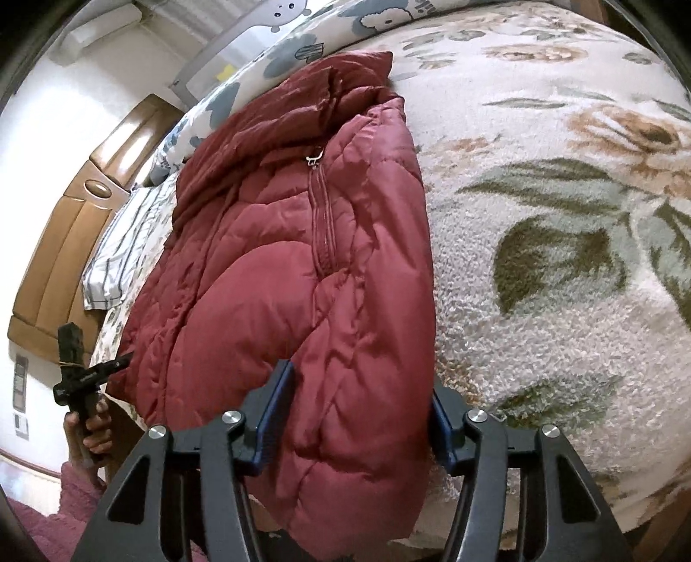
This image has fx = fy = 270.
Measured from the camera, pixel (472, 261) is 0.128 m away.
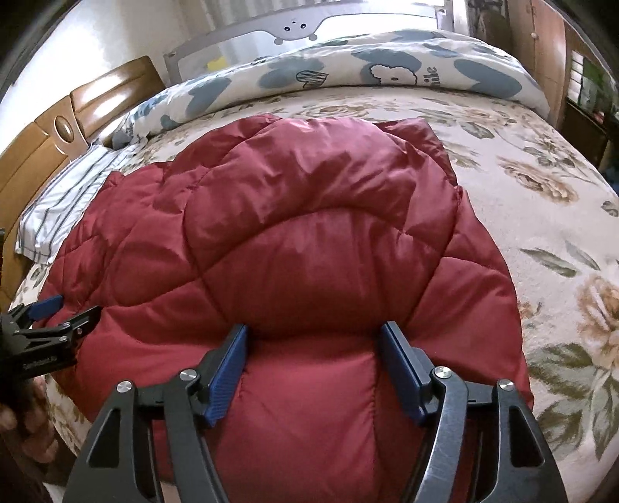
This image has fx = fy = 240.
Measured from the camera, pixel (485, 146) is 0.313 m away.
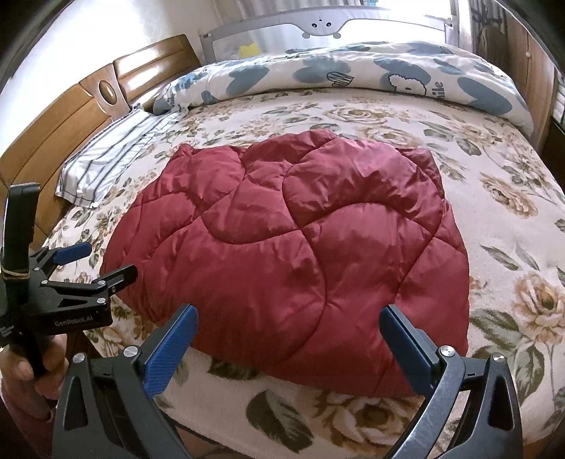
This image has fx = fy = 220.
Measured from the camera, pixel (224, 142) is 0.563 m away.
